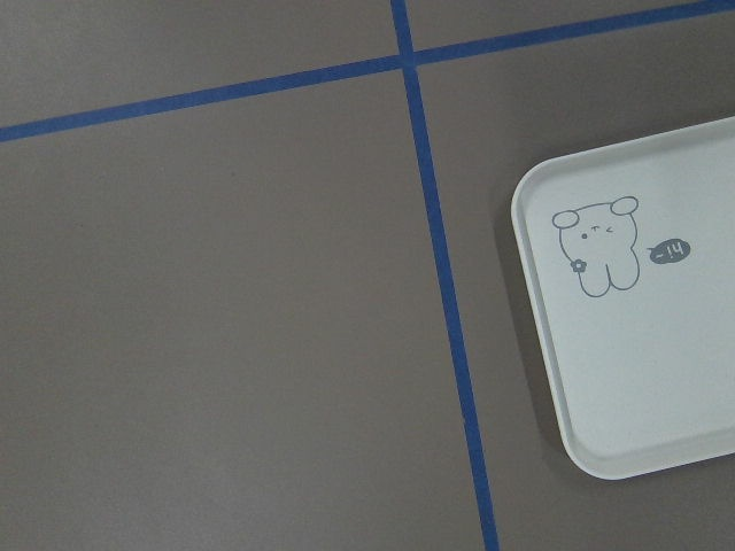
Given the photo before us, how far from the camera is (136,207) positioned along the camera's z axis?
371mm

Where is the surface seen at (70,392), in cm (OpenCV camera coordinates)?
(-20.9, 8.0, 37.4)

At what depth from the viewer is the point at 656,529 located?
36.8 cm

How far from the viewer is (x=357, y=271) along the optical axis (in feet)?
1.210

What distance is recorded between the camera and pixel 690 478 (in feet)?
1.206

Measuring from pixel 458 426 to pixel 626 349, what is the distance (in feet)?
0.414

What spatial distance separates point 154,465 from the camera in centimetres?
37.4

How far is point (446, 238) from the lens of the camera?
36.7cm

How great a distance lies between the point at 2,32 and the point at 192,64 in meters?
0.136

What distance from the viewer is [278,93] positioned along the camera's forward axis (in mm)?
368

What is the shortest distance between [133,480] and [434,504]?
211mm

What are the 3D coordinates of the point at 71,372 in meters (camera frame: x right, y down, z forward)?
(-0.208, 0.066, 0.374)

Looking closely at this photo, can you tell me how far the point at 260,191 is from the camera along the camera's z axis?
14.54 inches

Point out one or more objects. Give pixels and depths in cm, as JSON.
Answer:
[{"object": "tray", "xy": [655, 380], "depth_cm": 36.5}]

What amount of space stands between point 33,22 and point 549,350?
42.3cm
